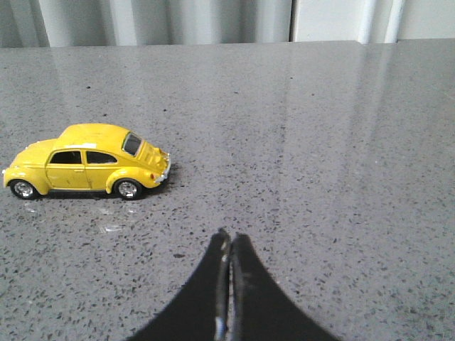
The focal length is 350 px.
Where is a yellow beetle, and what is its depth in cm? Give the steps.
Position in the image: (94, 156)
Opposite edges: (86, 123), (86, 190)
Size in pixels = 190 − 123 = 67 px
Actual size ≈ 4.7 cm
Distance from the camera = focal length × actual size / size in pixels = 350 × 4.7 / 67 = 24.6 cm
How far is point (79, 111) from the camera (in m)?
0.366
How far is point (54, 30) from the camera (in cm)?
59.0
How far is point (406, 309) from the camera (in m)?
0.166
